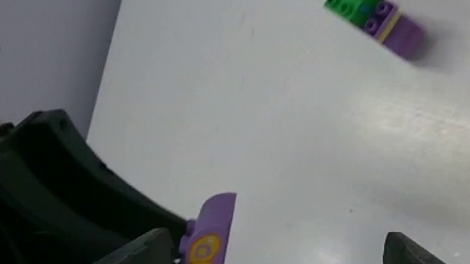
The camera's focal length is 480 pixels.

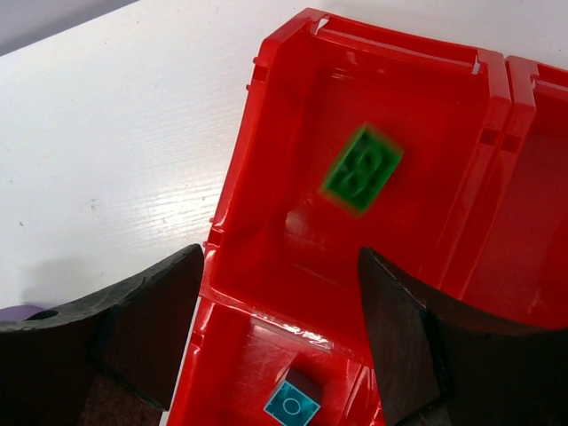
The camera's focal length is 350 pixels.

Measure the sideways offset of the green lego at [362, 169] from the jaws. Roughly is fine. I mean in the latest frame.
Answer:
For the fingers to line up with the green lego at [362, 169], the hand should shift 5 cm to the right.
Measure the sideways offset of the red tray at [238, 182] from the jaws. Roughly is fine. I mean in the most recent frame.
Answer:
The left-right offset of the red tray at [238, 182] with respect to the end effector is 2 cm to the left.
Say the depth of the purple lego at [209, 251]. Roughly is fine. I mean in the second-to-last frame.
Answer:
The camera is separated from the purple lego at [209, 251] by 25 cm.
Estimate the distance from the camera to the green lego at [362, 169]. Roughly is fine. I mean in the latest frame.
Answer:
The green lego at [362, 169] appears at a camera distance of 21 cm.
